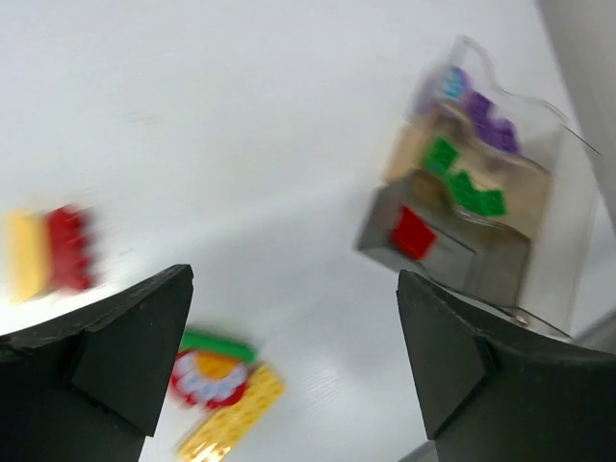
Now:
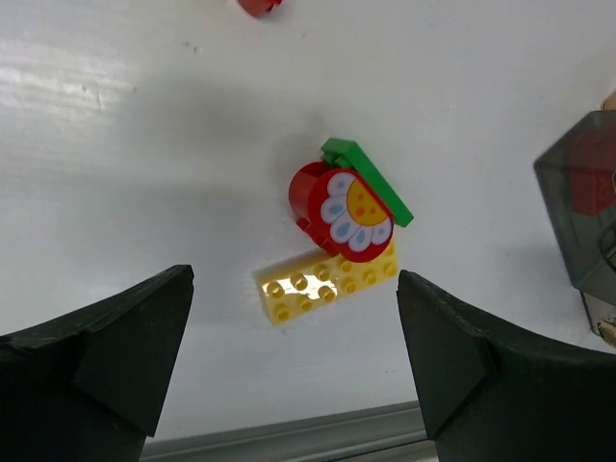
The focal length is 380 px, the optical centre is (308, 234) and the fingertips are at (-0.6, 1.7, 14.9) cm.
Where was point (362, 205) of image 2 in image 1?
[212, 366]
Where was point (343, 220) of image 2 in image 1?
[203, 383]
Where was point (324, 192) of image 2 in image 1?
[179, 373]
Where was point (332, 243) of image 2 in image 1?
[203, 402]
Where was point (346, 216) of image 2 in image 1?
[204, 379]
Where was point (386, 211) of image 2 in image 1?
[233, 360]
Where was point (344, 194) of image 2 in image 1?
[195, 366]
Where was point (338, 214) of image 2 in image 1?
[197, 381]
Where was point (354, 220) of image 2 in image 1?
[212, 378]
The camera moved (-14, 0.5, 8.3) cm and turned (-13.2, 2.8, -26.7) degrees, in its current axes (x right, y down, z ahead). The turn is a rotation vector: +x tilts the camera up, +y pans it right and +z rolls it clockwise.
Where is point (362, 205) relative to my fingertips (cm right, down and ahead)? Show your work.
Same point in image 1: (212, 366)
Lens distortion: small
With the camera's turn undone = (212, 366) rotated by (13.2, -2.8, 26.7) degrees = (168, 219)
Shift in x = 168 − 362 = -194 px
Pixels from centre = 168 − 308 = -140 px
Depth = (focal length × move right − pixels from centre × move ahead) / shift = (380 × (-14) − (-140) × 8.3) / (-194) = (-5320 − (-1162)) / (-194) = -4158 / (-194) = 21.4 cm
Right of the camera = (x − centre x) × depth / focal length = (362 − 308) × 21.4 / 380 = 3.0 cm
Down from the camera = (y − centre y) × depth / focal length = (205 − 234) × 21.4 / 380 = -1.6 cm
Offset = (right, down, depth) − fingertips = (3.0, -1.6, 21.4) − (-0.6, 1.7, 14.9) = (3.6, -3.3, 6.5) cm
Between the fingers? no
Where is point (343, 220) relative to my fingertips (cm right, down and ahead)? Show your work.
Same point in image 1: (203, 383)
Lens distortion: small
With the camera's turn undone = (203, 383) rotated by (13.2, -2.8, 26.7) degrees = (154, 229)
Shift in x = 154 − 343 = -189 px
Pixels from centre = 154 − 308 = -154 px
Depth = (focal length × move right − pixels from centre × move ahead) / shift = (380 × (-14) − (-154) × 8.3) / (-189) = (-5320 − (-1278.2)) / (-189) = -4041.8 / (-189) = 21.4 cm
Right of the camera = (x − centre x) × depth / focal length = (343 − 308) × 21.4 / 380 = 2.0 cm
Down from the camera = (y − centre y) × depth / focal length = (220 − 234) × 21.4 / 380 = -0.8 cm
Offset = (right, down, depth) − fingertips = (2.0, -0.8, 21.4) − (-0.6, 1.7, 14.9) = (2.6, -2.5, 6.5) cm
Between the fingers? no
